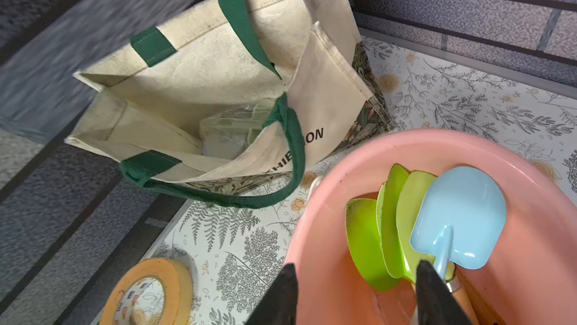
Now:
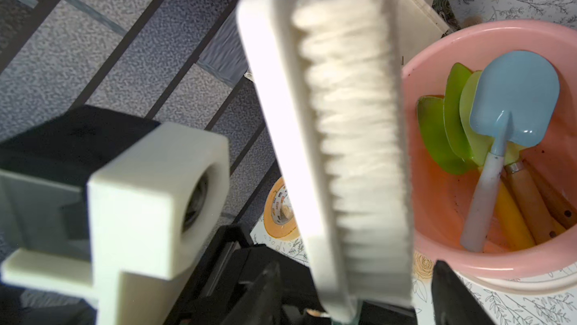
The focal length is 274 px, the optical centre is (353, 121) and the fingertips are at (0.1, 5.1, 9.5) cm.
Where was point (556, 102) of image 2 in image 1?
[502, 229]
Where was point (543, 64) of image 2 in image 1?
[491, 185]
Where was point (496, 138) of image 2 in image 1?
[437, 258]
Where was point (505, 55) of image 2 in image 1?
[454, 169]
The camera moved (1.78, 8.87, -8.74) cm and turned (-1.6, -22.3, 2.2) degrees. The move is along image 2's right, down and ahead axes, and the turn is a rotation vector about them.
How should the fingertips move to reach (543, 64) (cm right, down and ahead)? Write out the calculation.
Match in image 1: (491, 185)
Lens distortion: small
Without the rotation = (491, 185) rotated by (1.6, 22.3, -2.2) degrees = (670, 189)
Shift in x = 670 - 543 = 127 px
Pixels from centre = 670 - 353 = 317 px
Depth = (focal length * move right - pixels from centre * move ahead) / shift = (274 * 1.78 - 317 * (-8.74)) / 127 = (487.72 - (-2770.58)) / 127 = 3258.3 / 127 = 25.7 cm
Right of the camera ~ 17.8 cm
Down from the camera ~ -5.0 cm
From the fingertips = (right, down, depth) - fingertips = (17.8, -5.0, 25.7) - (0.1, 5.1, 9.5) = (17.7, -10.1, 16.2) cm
If I closed now, would that point be between the fingertips? no
